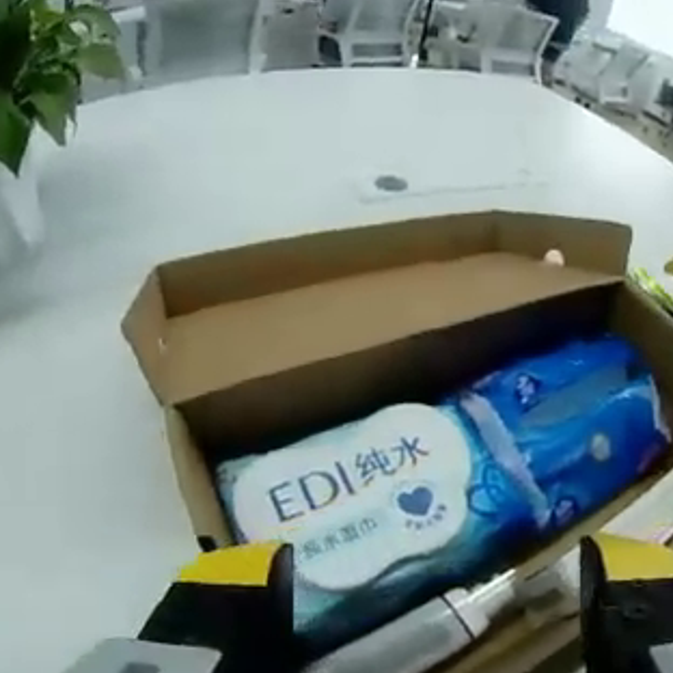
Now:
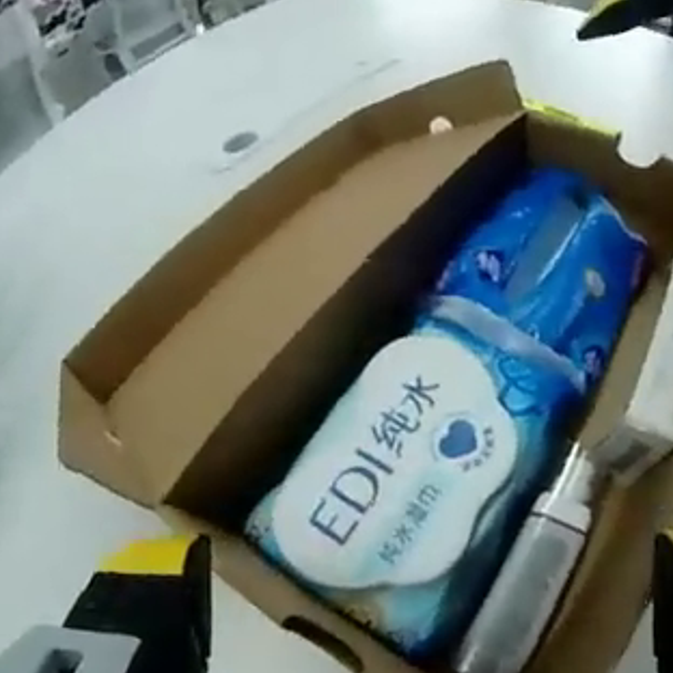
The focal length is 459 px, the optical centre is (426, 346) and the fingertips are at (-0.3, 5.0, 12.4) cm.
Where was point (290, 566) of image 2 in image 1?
[232, 512]
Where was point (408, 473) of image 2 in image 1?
[364, 502]
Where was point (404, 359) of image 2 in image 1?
[414, 420]
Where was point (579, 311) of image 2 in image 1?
[573, 461]
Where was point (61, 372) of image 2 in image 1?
[150, 273]
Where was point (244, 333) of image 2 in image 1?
[308, 332]
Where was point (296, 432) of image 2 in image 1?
[301, 425]
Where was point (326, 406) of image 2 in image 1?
[335, 421]
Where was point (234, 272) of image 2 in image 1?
[331, 283]
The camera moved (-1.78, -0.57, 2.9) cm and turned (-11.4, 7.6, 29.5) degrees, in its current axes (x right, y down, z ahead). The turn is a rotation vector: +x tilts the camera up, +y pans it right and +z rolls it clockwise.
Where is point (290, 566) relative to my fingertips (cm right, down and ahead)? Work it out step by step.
Same point in image 1: (232, 512)
Lens distortion: too large to triangulate
Depth ≈ 15.4 cm
Right of the camera ≈ -5.2 cm
Down from the camera ≈ 8.3 cm
From the fingertips = (right, down, depth) − fingertips = (-5.2, 8.3, 15.4) − (-0.3, 5.0, 12.4) = (-4.9, 3.3, 3.0) cm
Would closing now pinch that exact spot? no
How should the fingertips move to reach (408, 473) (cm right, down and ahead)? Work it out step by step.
Same point in image 1: (364, 502)
Lens distortion: small
Corrected for the turn = (364, 502) rotated by (11.4, -7.6, -29.5) degrees = (368, 435)
Parallax in x = 368 − 408 = -40 px
Pixels from centre = 368 − 426 = -58 px
Depth = (focal length × move right − pixels from centre × move ahead) ÷ parallax = (459 × (-1.78) − (-58) × 2.9) ÷ (-40) = (-817.02 − (-168.2)) ÷ (-40) = -648.82 ÷ (-40) = 16.2 cm
Right of the camera = (x − centre x) × depth ÷ focal length = (408 − 426) × 16.2 ÷ 459 = -0.6 cm
Down from the camera = (y − centre y) × depth ÷ focal length = (473 − 346) × 16.2 ÷ 459 = 4.5 cm
From the fingertips = (right, down, depth) − fingertips = (-0.6, 4.5, 16.2) − (-0.3, 5.0, 12.4) = (-0.3, -0.5, 3.8) cm
Would closing now pinch that exact spot? no
